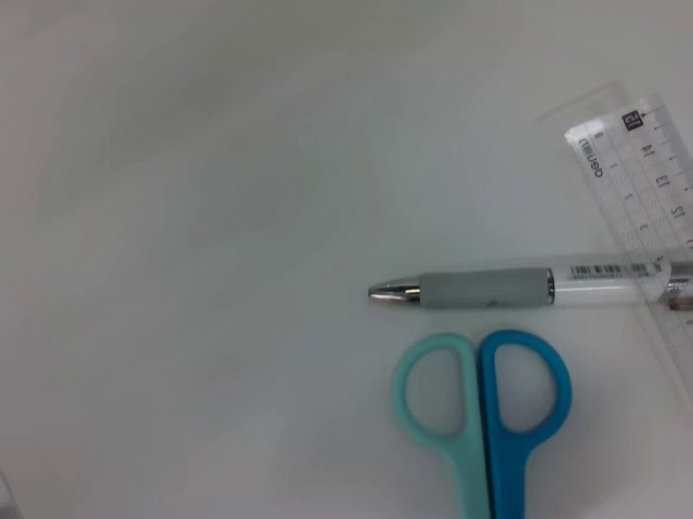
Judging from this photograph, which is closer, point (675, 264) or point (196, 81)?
point (675, 264)

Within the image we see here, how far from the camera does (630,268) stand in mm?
196

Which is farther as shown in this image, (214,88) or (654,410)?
(214,88)

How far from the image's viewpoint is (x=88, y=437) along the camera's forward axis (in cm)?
21.1

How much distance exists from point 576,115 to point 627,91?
18 mm

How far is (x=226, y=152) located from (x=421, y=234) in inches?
2.85

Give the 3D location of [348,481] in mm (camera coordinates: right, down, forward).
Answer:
(-2, 67, 200)

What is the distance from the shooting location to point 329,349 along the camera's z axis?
8.17 inches

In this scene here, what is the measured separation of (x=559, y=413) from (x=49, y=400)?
0.160 m

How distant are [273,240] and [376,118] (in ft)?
0.176

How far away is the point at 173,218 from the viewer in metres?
0.222

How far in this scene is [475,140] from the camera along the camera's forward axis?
0.215 metres

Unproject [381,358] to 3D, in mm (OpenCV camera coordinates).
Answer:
(9, 31, 205)

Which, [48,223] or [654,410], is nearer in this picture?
[654,410]

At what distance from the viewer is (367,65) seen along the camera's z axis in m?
0.225

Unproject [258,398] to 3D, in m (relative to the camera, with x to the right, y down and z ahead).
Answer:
(-0.030, 0.043, 0.207)

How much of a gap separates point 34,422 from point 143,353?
0.136ft

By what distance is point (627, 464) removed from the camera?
0.629ft

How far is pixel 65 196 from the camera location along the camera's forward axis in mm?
228

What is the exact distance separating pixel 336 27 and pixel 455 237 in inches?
3.35

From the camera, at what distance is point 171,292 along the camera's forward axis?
21.7 centimetres
